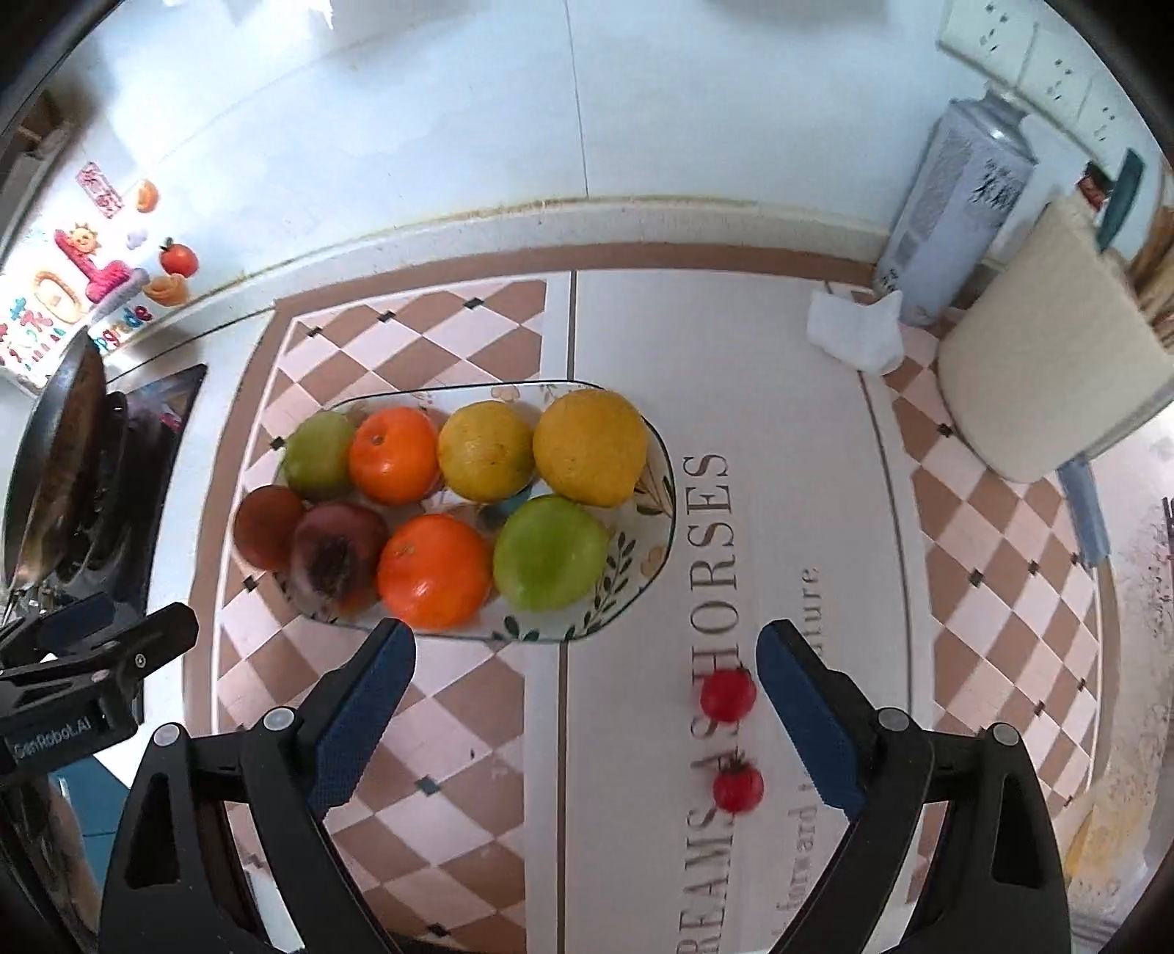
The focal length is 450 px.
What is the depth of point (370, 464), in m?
0.240
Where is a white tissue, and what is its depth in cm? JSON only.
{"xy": [862, 336], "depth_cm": 29.0}
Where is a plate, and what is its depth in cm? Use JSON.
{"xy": [642, 525], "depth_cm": 25.2}
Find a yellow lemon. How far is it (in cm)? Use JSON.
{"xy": [588, 439], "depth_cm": 21.8}
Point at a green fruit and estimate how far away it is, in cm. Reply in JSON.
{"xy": [552, 548], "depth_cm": 21.2}
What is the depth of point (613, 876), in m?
0.198
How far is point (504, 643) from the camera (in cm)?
25.3
